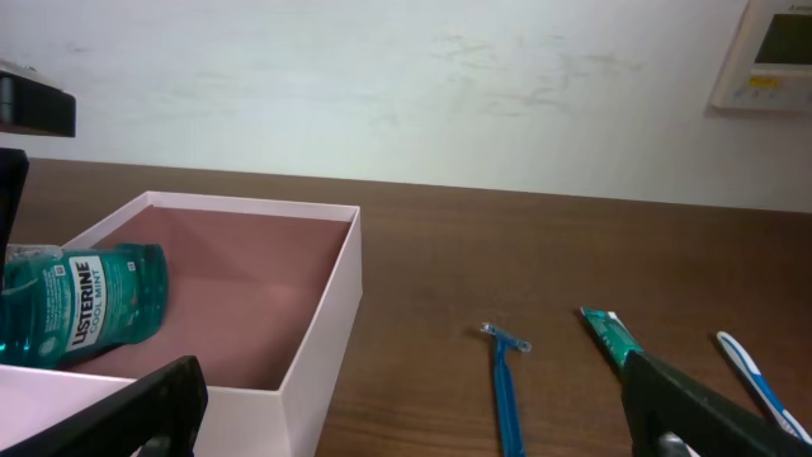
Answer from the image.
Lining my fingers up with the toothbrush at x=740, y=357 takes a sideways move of 26.7cm right.
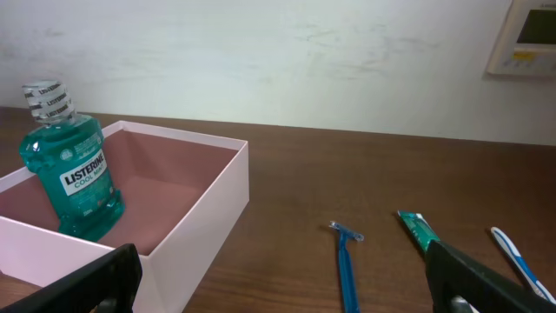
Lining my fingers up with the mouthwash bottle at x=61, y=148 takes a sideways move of 19.8cm left.
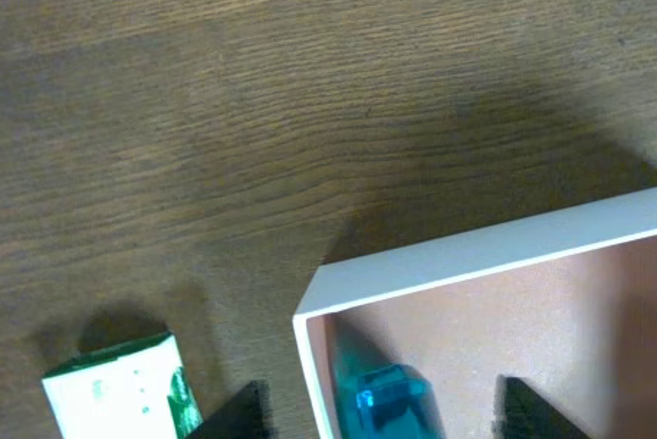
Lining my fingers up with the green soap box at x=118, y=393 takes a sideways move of 12.1cm left.
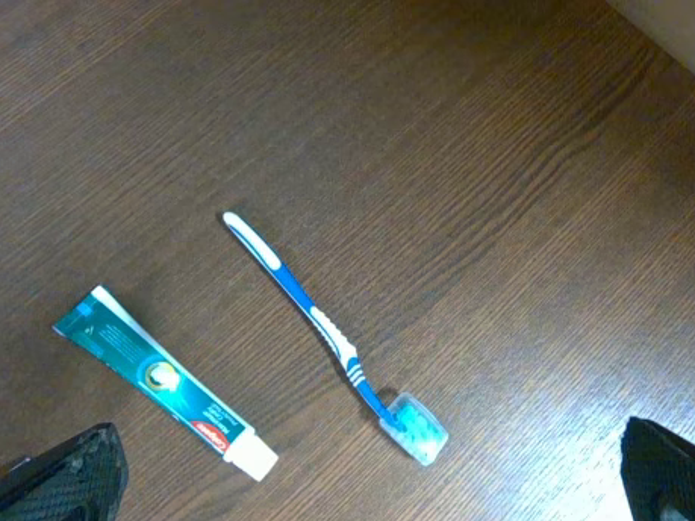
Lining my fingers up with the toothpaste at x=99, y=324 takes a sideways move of 14.9cm left.
